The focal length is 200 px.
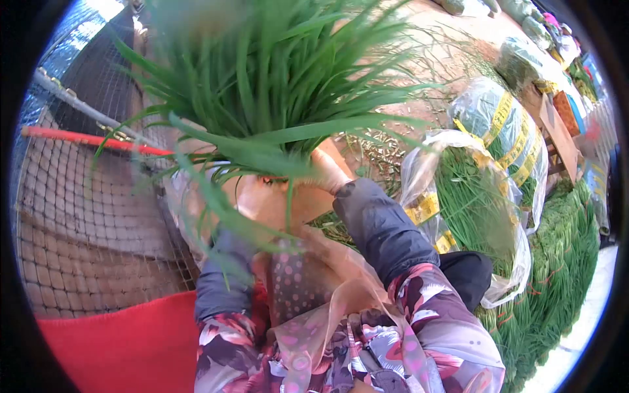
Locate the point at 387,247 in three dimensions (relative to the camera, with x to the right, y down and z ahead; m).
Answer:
(0.109, 0.081, 0.292)

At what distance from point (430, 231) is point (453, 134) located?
31.7cm

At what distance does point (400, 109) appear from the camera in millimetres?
798

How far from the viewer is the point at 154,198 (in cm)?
60.4

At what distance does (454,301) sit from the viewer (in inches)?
7.04

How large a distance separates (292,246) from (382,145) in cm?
59.8

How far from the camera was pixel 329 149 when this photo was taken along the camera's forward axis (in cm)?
53.8

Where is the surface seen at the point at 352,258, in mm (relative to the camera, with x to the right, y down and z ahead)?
(97, 172, 528)

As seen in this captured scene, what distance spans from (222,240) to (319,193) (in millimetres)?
277

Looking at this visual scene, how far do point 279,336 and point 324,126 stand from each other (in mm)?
270

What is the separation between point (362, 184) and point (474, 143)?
1.459 ft

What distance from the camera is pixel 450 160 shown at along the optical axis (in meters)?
0.566

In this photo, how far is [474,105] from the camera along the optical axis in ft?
1.715

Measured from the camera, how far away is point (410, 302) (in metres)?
0.215

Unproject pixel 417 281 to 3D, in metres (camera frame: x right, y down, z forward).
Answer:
(0.135, 0.116, 0.229)

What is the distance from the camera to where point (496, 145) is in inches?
20.57

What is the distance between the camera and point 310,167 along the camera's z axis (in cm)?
38.7
